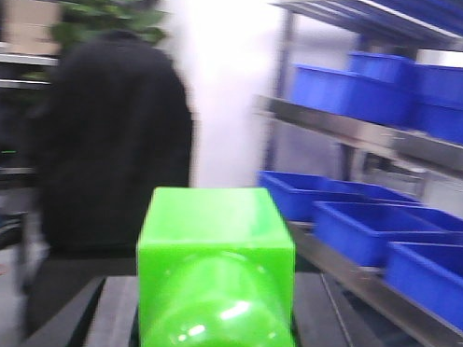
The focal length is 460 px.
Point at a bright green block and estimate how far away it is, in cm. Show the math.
Location: (217, 251)
Edge pixels: (138, 303), (292, 303)
Span in pixels = 292 - 138 = 154 px
Real span ≈ 2.9 cm
Distance = focal length · real span / span in pixels = 460 · 2.9 / 154 = 8.7 cm
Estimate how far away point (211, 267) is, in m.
0.083
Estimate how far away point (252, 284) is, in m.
0.081
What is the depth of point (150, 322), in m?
0.082
